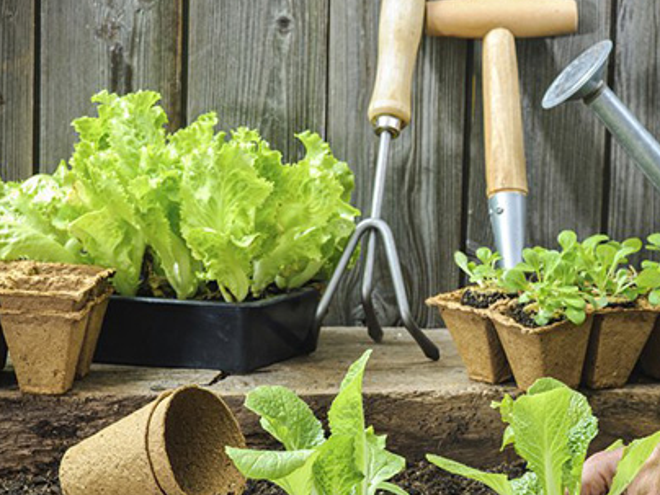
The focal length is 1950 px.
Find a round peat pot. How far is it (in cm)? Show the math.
Pixel: (157, 456)
Opposite edges: (61, 486), (240, 430)
Span in the image = √((240 - 61)² + (486 - 430)²) = 188 px
True span ≈ 11.3 cm
Depth = focal length · true span / span in the image = 1950 · 11.3 / 188 = 117.2 cm
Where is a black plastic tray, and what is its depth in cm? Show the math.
Pixel: (209, 332)
Opposite edges: (100, 337), (317, 327)
Span in the image = √((317 - 100)² + (337 - 327)²) = 217 px
True span ≈ 15.0 cm
Depth = focal length · true span / span in the image = 1950 · 15.0 / 217 = 134.8 cm
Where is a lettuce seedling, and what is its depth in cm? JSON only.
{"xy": [556, 458], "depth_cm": 109.5}
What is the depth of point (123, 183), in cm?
131.6
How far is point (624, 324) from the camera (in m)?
1.310
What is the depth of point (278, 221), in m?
1.351
